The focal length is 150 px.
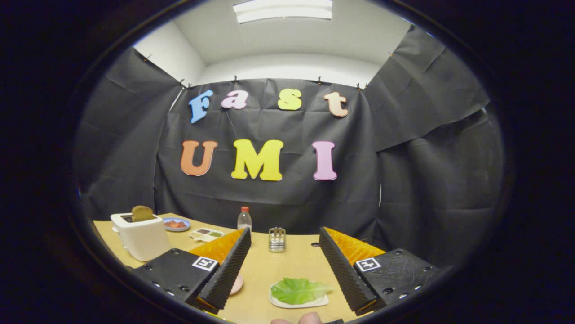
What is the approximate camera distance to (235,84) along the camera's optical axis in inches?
43.13

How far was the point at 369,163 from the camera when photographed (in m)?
0.961

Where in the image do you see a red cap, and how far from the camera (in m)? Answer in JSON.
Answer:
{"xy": [245, 209], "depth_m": 0.568}

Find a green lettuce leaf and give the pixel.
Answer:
(298, 290)

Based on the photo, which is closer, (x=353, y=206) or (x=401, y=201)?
(x=401, y=201)

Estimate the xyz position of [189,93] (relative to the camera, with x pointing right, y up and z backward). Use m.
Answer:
(-1.075, 0.852, -1.037)

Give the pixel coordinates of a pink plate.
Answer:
[238,285]

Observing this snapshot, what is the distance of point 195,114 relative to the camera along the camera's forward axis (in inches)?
39.64

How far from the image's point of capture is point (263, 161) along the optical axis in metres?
0.994

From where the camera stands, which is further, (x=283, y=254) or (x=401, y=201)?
(x=401, y=201)

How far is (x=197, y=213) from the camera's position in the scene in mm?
845

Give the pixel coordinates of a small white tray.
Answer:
(280, 303)

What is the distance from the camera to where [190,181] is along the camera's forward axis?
89.2cm

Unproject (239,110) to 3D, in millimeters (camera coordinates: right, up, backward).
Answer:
(-427, 505, -1045)

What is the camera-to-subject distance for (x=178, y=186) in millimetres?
854

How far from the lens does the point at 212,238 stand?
54.0 cm

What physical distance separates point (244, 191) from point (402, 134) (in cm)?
113.6

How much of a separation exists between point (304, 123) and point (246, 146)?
0.470 metres

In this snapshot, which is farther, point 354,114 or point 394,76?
point 354,114

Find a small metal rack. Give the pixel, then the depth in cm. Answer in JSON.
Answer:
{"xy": [277, 239], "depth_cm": 55.2}

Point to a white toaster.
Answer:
[140,239]

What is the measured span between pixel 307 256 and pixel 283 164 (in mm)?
696

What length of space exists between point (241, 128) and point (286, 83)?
615 mm
